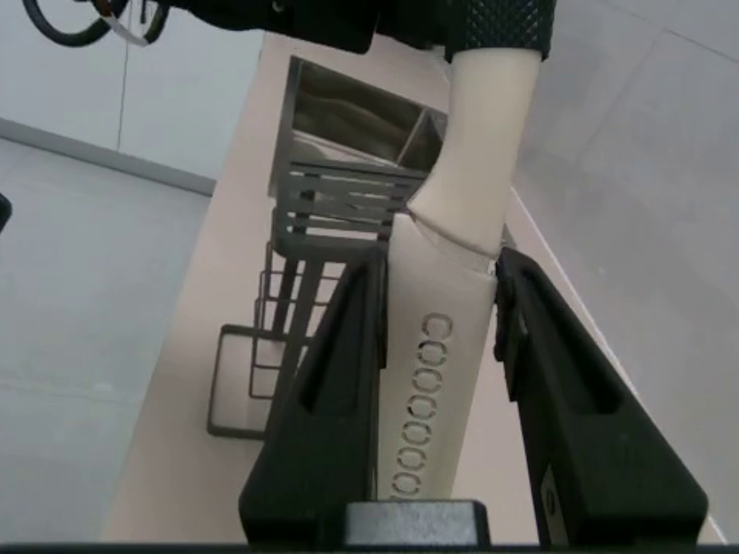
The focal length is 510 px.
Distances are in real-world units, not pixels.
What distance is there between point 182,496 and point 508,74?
0.36m

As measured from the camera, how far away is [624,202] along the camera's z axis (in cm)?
79.2

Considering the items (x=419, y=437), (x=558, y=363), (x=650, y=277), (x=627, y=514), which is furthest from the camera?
(x=650, y=277)

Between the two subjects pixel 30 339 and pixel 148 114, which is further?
pixel 148 114

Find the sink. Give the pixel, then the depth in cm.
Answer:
(364, 125), 123.5 cm

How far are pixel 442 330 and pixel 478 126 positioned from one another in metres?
0.05

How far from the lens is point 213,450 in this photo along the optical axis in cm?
39.3

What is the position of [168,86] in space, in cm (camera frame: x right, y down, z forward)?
(-64.5, -61.3, 165.6)

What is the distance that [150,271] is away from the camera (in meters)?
1.61

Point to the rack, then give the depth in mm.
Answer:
(333, 231), 324 mm

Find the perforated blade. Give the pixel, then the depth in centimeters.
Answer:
(433, 416), 12.5 centimeters

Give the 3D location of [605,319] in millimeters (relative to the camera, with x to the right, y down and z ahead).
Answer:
(364, 66, 744)

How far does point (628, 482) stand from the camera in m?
0.07

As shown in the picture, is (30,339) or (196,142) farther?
(196,142)

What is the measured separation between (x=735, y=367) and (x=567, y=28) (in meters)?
0.90

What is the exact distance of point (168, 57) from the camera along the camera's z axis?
5.234 feet

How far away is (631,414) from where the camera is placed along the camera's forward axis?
7.4 cm

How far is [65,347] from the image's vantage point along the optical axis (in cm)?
131.0

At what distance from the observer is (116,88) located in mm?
1640
